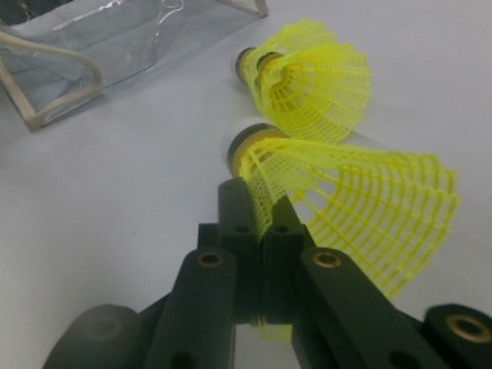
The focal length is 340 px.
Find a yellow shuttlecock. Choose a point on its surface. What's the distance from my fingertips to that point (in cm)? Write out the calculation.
Where the fingertips would meet: pixel (244, 203), depth ≈ 11.2 cm
Yellow shuttlecock: pixel (305, 74), depth ≈ 21.4 cm
Ahead = object depth - fingertip depth = 21.4 - 11.2 = 10.2 cm
Right of the fingertips ≈ 4.7 cm
Down from the fingertips ≈ -7.7 cm
Distance = √(ahead² + right² + down²) = √(10.2² + 4.7² + (-7.7)²) = 13.6 cm
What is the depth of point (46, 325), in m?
0.160
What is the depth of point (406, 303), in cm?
13.0
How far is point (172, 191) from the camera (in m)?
0.202
